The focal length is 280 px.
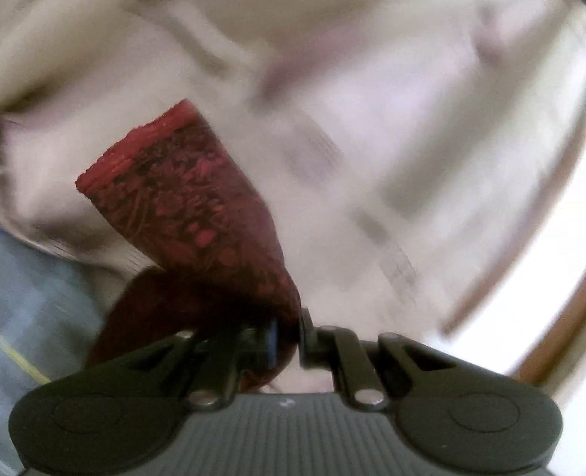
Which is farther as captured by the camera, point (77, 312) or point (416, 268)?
point (416, 268)

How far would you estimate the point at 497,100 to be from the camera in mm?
373

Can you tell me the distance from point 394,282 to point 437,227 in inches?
4.50

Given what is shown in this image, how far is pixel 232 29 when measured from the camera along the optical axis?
29.4 cm

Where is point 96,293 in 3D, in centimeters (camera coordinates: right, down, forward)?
(-24.0, 6.7, 28.2)

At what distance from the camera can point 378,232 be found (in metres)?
0.40

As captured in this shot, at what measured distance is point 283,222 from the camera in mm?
380

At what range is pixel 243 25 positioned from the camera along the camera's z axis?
0.960ft

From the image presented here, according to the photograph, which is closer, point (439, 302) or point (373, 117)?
point (373, 117)

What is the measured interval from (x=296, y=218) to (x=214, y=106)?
182mm

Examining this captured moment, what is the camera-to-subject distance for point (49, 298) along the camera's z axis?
0.21 meters

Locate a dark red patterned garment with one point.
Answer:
[184, 207]

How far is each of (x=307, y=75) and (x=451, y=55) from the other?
25.9cm

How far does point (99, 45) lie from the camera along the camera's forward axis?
25.0 cm

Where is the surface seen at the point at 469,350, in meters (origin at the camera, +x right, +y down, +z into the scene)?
(0.495, 0.310, 0.633)

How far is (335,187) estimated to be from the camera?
0.37 m

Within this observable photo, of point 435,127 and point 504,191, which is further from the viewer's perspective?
point 504,191

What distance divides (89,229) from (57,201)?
0.187 ft
